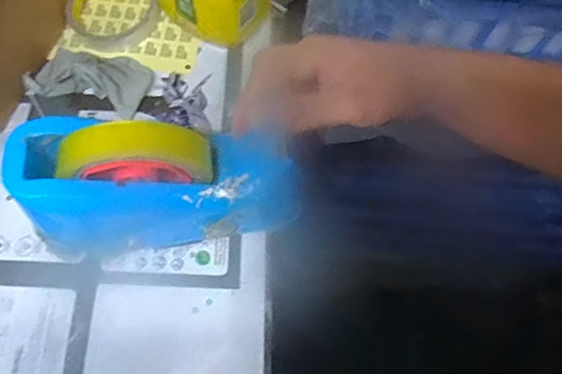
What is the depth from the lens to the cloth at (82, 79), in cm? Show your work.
Edges: (25, 76), (145, 95)
Physical size parallel to the image plane ~ 11.1 cm
Size in the image = sqrt((145 - 25)**2 + (95 - 76)**2) = 121 px
Focal length ~ 520 px
Distance = focal length * physical size / size in the image = 520 * 11.1 / 121 = 47.7 cm
